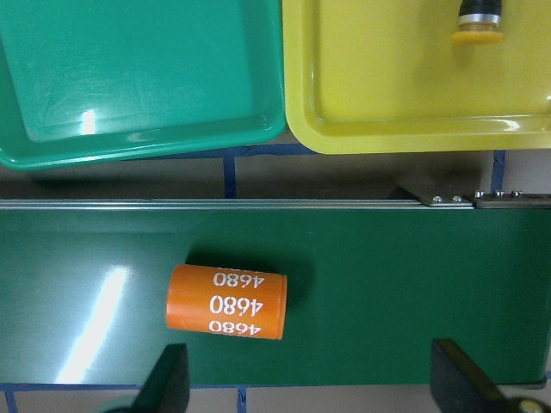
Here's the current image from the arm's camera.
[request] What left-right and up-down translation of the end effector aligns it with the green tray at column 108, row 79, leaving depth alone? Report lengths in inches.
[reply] left 6.0, up 5.6
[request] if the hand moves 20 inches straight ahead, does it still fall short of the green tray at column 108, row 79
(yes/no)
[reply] no
